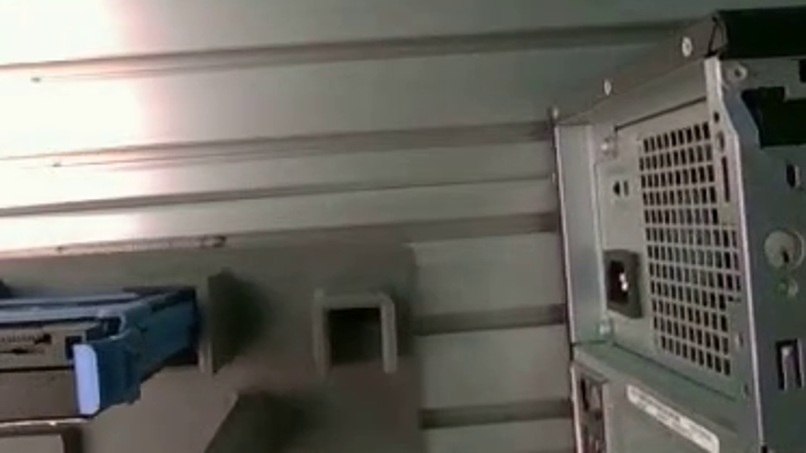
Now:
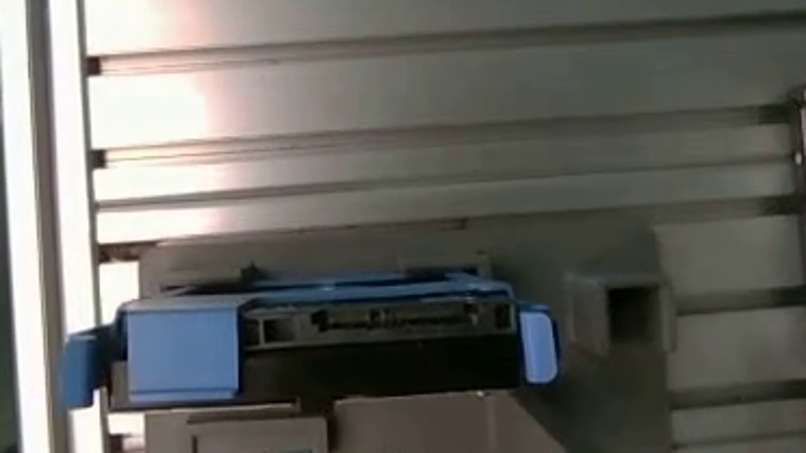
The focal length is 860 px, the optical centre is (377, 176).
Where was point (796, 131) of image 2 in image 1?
[554, 148]
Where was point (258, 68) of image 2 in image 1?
[15, 86]
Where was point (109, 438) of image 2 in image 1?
out of view
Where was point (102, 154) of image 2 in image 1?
out of view
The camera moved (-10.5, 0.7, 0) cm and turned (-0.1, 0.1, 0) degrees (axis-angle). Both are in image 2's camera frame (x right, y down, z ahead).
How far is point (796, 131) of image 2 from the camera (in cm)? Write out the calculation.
Same point in image 1: (554, 148)
Lens distortion: small
Without the rotation = (554, 148) rotated by (0.1, -0.1, 0) degrees = (552, 147)
Shift in x = 552 − 796 = -244 px
Pixels from centre = 552 − 377 = 175 px
Depth = (focal length × move right − pixels from centre × move ahead) / shift = (860 × (-10.5) − 175 × 0) / (-244) = (-9030 − 0) / (-244) = -9030 / (-244) = 37.0 cm
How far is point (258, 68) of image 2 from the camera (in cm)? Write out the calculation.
Same point in image 1: (15, 86)
Lens distortion: small
Without the rotation = (15, 86) rotated by (0.1, -0.1, 0) degrees = (13, 84)
Shift in x = 13 − 258 = -245 px
Pixels from centre = 13 − 377 = -364 px
Depth = (focal length × move right − pixels from centre × move ahead) / shift = (860 × (-10.5) − (-364) × 0) / (-245) = (-9030 − 0) / (-245) = -9030 / (-245) = 36.9 cm
